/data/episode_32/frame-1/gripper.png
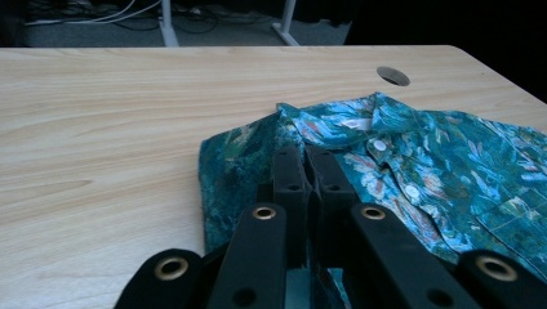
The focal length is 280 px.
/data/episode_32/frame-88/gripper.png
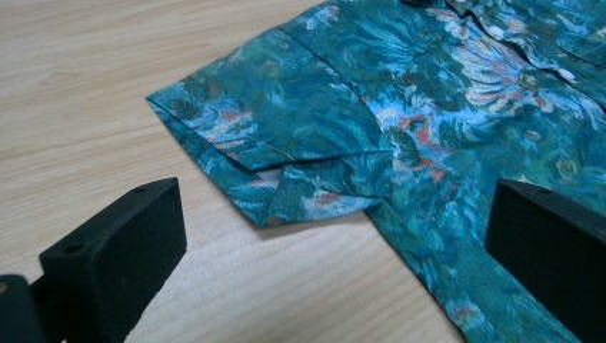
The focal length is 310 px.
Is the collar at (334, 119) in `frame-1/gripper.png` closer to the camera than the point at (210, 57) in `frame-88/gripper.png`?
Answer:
No.
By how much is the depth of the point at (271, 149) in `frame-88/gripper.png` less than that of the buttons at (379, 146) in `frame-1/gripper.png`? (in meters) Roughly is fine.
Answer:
0.09 meters.
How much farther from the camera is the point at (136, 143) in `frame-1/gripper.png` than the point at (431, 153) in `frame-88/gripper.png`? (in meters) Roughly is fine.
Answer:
0.03 meters.
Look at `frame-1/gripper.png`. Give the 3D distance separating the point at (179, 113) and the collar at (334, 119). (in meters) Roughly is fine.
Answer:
0.15 meters.
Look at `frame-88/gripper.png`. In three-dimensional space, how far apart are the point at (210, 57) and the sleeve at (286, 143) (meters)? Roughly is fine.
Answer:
0.11 meters.
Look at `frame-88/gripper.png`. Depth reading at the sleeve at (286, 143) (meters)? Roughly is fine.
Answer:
0.18 meters.
